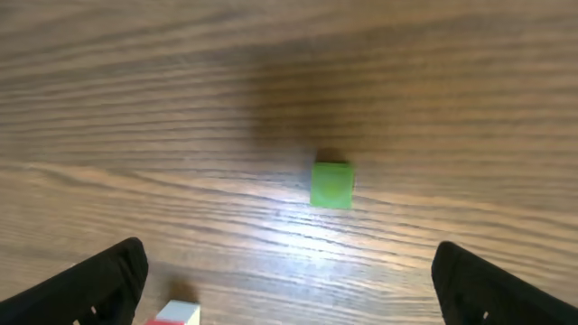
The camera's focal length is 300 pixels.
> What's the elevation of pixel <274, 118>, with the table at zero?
0.0 cm
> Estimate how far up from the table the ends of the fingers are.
12.8 cm
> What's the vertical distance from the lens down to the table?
22.3 cm
